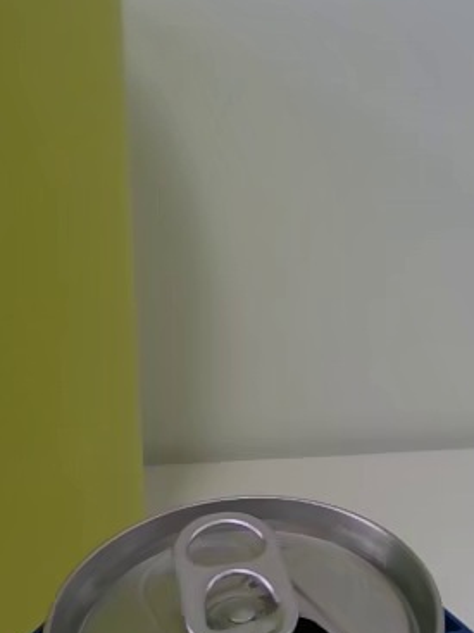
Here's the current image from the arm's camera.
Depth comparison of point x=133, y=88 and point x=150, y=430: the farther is point x=150, y=430.
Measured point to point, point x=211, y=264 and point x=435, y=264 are 10.5 cm apart.
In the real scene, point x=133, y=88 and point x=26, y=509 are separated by 18.7 cm, point to point.
